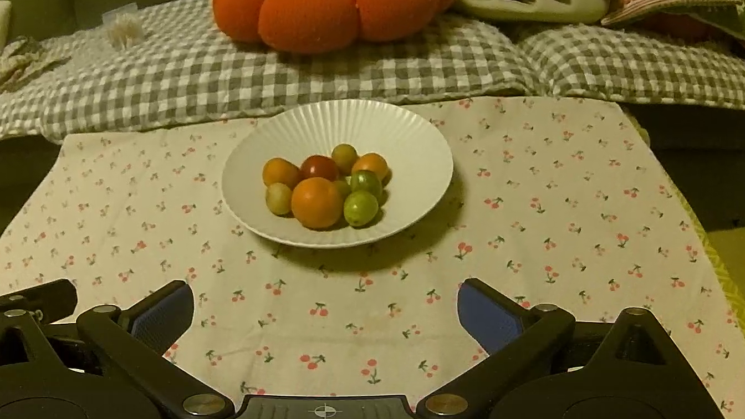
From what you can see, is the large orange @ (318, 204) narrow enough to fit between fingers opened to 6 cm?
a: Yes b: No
a: Yes
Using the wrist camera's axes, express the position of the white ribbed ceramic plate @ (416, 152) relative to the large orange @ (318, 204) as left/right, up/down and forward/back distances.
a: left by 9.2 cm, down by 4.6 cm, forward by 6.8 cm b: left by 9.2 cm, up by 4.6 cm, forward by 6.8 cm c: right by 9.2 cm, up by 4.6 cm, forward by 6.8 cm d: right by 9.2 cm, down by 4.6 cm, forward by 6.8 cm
c: right by 9.2 cm, up by 4.6 cm, forward by 6.8 cm
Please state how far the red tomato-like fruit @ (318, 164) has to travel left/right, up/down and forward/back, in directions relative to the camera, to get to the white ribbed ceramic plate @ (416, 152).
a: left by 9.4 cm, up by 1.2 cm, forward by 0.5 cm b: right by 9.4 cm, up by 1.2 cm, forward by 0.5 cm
b: right by 9.4 cm, up by 1.2 cm, forward by 0.5 cm
